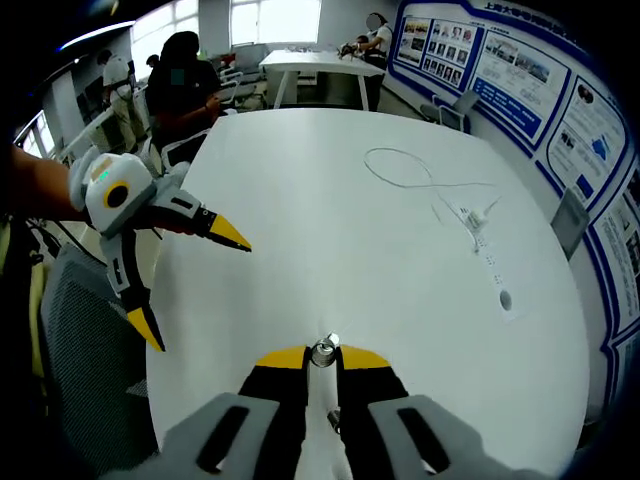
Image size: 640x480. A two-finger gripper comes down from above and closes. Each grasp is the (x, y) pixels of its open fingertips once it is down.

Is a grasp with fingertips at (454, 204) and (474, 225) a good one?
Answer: No

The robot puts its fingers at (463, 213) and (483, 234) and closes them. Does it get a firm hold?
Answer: Yes

